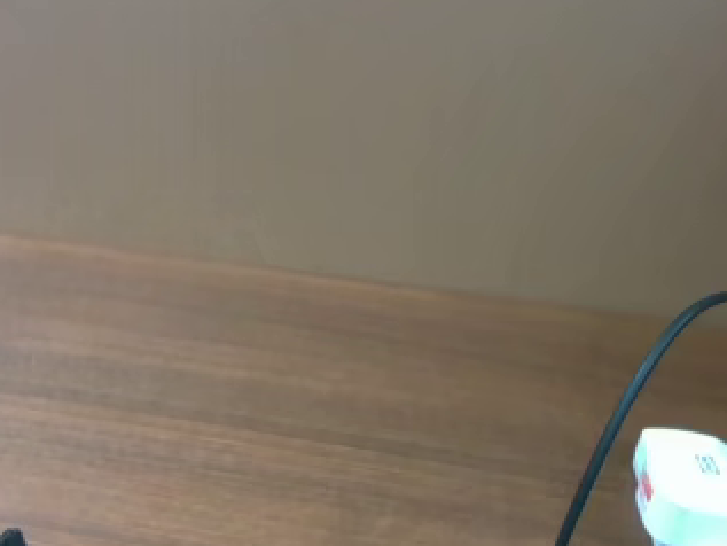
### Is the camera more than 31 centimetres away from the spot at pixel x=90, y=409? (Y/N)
Y

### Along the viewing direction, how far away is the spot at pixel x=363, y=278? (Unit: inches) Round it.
25 inches

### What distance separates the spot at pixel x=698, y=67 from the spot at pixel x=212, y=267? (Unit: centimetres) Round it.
41 centimetres

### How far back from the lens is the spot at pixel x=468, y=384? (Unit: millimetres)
495 millimetres

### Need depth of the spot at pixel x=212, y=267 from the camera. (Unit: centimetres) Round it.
64 centimetres

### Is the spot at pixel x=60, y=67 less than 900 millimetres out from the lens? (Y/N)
Y

